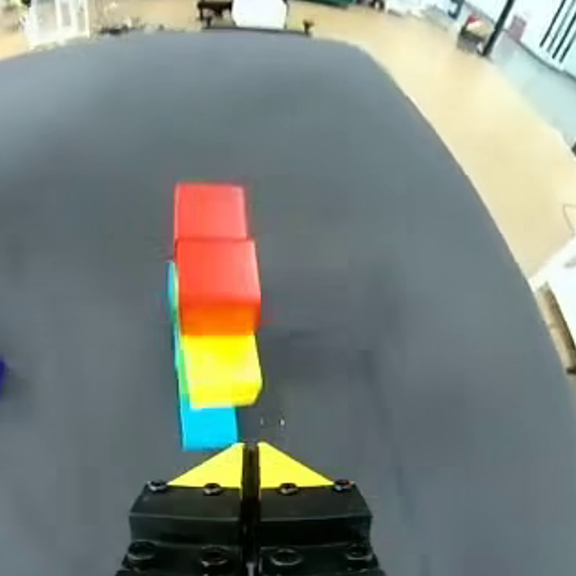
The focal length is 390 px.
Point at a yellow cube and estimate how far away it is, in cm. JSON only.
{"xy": [223, 370], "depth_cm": 15.2}
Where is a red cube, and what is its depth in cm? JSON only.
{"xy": [219, 292], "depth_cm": 13.6}
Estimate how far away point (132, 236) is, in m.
0.29
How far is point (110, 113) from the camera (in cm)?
36.1
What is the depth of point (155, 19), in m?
2.25
